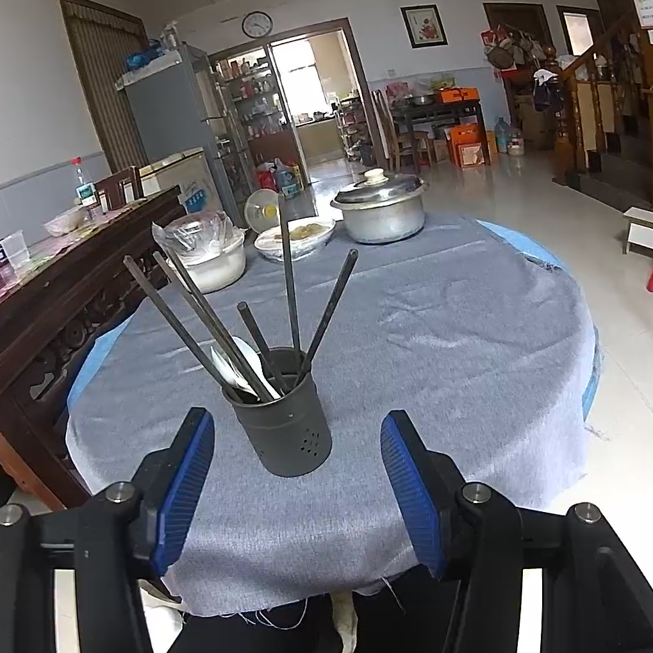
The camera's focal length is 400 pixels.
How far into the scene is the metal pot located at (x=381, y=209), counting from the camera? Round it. About 74 centimeters from the camera.
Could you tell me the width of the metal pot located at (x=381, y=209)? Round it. 19 centimeters, roughly.
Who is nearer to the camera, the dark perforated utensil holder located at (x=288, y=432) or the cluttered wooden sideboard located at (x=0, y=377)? The dark perforated utensil holder is closer to the camera.
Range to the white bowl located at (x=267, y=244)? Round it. The white bowl located at (x=267, y=244) sits about 91 centimeters away.
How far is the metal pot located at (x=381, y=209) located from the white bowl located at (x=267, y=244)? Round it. My estimate is 29 centimeters.
